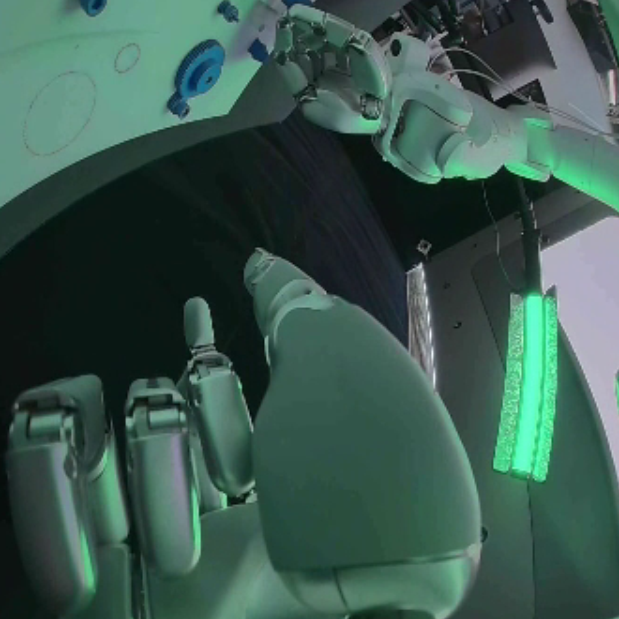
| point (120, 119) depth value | 18.0cm |
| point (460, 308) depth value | 219.0cm |
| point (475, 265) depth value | 237.6cm |
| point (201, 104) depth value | 29.4cm |
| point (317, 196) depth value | 171.4cm |
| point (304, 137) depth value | 183.7cm |
